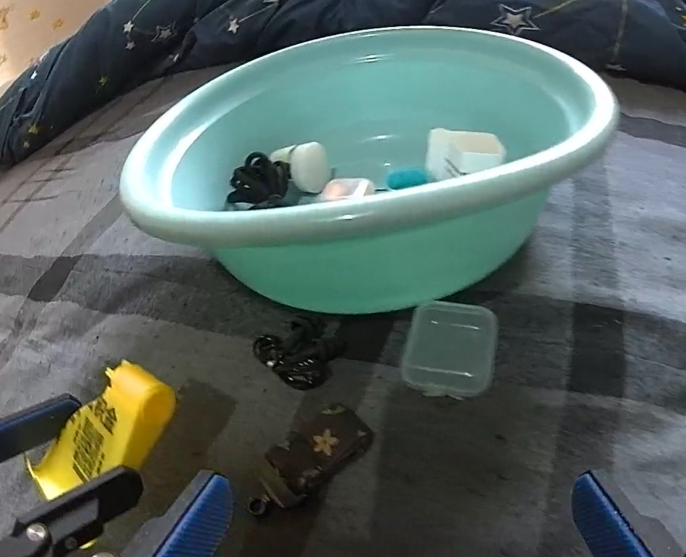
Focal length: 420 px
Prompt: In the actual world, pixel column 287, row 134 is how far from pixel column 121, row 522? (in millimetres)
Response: 288 mm.

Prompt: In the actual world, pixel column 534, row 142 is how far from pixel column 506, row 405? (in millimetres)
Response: 170 mm.

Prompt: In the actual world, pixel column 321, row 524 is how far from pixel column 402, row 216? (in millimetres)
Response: 120 mm.

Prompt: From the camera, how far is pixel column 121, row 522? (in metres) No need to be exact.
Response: 0.16 m.

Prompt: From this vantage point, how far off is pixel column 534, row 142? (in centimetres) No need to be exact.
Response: 24 cm.

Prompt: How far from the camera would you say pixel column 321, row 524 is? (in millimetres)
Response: 144 mm.

